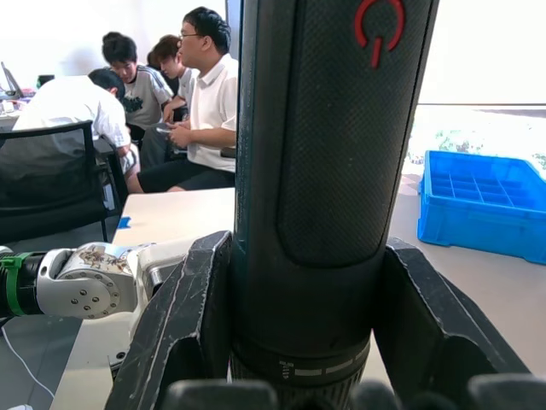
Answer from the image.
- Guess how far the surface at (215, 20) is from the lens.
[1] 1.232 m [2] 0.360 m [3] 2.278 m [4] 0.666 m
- 1
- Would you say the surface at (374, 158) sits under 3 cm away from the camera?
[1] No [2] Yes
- 1
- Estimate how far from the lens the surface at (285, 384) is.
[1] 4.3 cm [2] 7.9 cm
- 2
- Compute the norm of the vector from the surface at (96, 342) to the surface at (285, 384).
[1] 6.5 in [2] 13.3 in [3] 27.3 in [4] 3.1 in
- 2
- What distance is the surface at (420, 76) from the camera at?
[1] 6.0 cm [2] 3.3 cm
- 1
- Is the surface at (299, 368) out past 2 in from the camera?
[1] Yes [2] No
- 1
